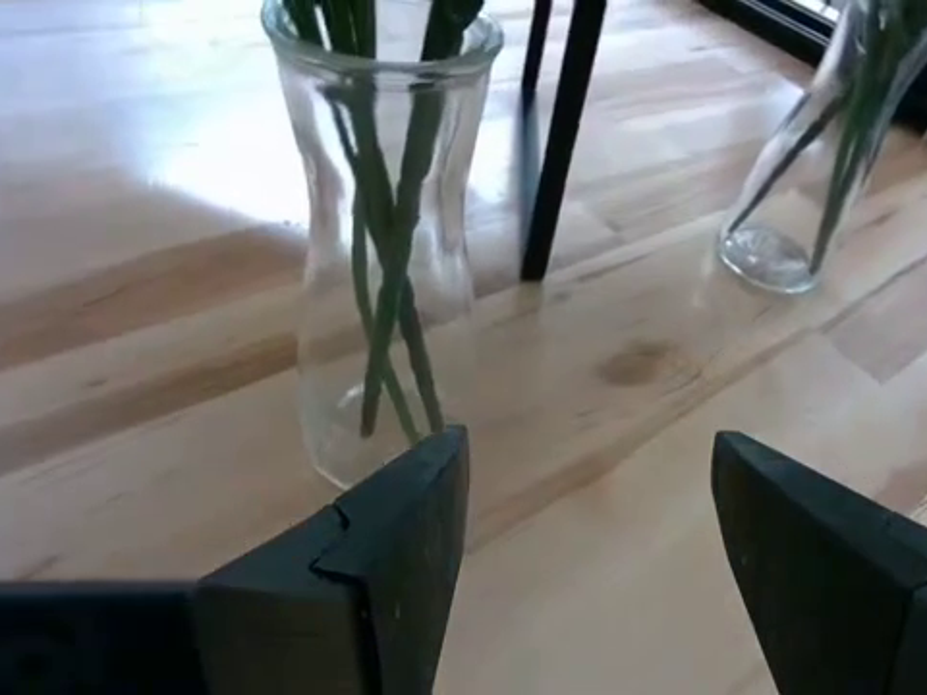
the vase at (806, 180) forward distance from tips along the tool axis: 22.2 cm.
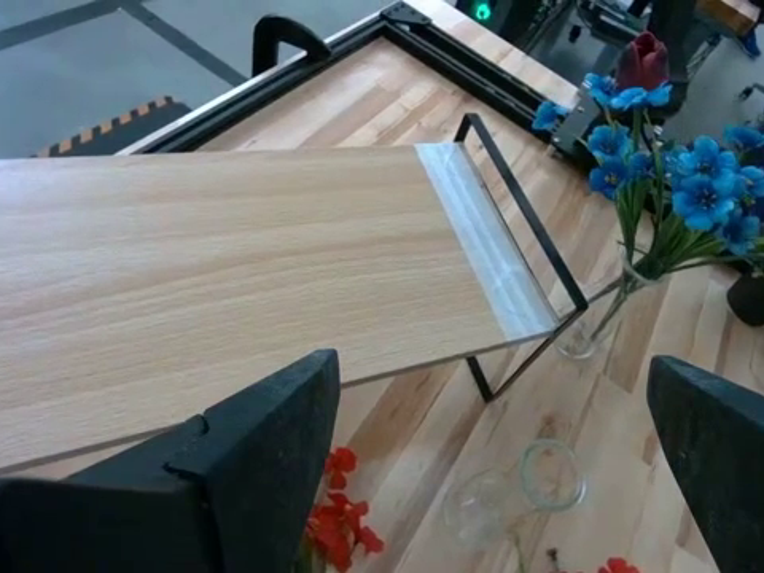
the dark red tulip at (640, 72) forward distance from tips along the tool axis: 26.4 cm.
